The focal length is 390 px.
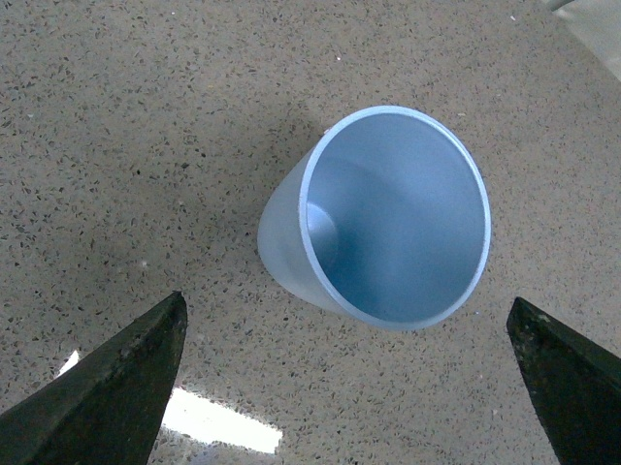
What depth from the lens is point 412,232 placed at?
0.590ft

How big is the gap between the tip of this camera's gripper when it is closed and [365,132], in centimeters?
7.5

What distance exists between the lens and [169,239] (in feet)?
0.65

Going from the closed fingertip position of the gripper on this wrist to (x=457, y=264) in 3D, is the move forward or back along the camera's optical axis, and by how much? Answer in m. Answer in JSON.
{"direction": "forward", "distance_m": 0.047}

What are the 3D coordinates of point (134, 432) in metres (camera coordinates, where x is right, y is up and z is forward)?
(-0.036, -0.040, 0.079)

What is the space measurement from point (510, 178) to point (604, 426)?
0.27 metres

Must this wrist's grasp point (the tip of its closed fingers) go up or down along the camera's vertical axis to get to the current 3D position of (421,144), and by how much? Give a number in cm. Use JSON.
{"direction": "up", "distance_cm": 5.8}

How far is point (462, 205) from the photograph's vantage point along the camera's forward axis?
0.501 ft

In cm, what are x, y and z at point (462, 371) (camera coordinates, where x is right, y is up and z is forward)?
(10.4, -9.1, 26.4)

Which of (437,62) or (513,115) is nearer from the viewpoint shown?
(437,62)

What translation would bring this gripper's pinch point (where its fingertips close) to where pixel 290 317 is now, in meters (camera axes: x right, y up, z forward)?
(-0.020, -0.023, 0.118)

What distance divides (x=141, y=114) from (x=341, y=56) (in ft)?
0.44

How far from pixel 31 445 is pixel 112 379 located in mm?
15

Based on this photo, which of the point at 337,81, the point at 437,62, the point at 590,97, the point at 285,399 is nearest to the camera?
the point at 285,399

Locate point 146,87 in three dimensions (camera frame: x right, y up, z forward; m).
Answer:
(-0.087, 0.080, 0.204)

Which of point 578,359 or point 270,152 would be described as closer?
point 578,359

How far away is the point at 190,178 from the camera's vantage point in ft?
0.68

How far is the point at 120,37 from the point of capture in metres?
0.20

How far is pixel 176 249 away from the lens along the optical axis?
0.656 feet

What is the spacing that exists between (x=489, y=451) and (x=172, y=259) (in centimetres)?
24.8

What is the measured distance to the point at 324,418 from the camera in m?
0.22

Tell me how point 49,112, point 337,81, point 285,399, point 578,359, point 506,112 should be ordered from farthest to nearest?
point 506,112 → point 337,81 → point 285,399 → point 49,112 → point 578,359

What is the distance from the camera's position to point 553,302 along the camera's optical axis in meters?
0.31

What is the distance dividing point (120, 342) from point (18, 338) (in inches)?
5.12

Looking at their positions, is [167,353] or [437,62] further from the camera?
[437,62]

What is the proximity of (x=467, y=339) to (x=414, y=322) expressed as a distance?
164 millimetres

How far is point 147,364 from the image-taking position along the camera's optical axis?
82 mm
